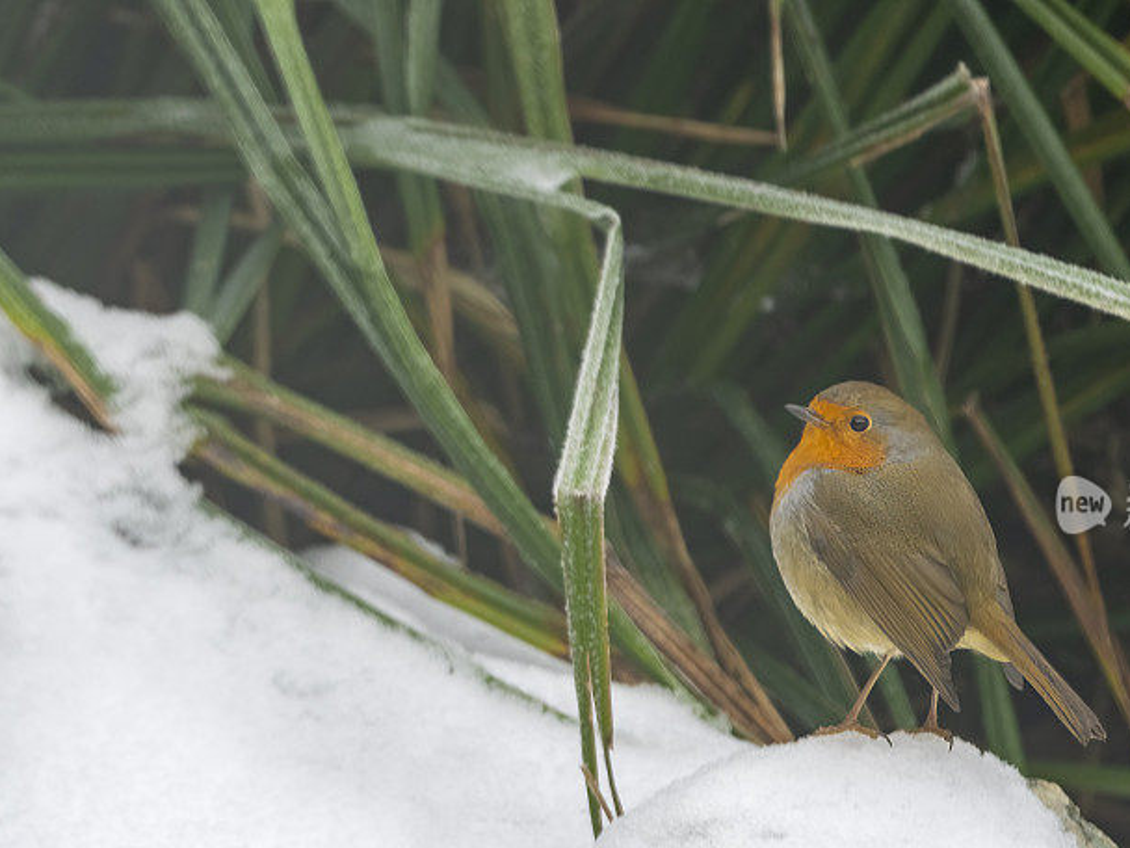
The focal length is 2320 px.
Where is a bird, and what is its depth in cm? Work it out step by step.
Pixel: (898, 553)
Endpoints: (794, 404), (1080, 742)
Size in the image = sqrt((1080 - 794)^2 + (742 - 404)^2) = 443 px
True size: about 14.0 cm
Distance = focal length * true size / size in the image = 2320 * 14.0 / 443 = 73.3 cm
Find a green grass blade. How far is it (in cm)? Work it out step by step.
Pixel: (588, 512)
Endpoints: (593, 824), (610, 222)
Size in the image = sqrt((610 - 593)^2 + (824 - 222)^2) = 602 px
True size: about 15.5 cm
Distance = focal length * true size / size in the image = 2320 * 15.5 / 602 = 59.7 cm
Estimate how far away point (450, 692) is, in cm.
78.0
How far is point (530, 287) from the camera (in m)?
0.840
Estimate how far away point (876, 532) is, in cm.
73.8
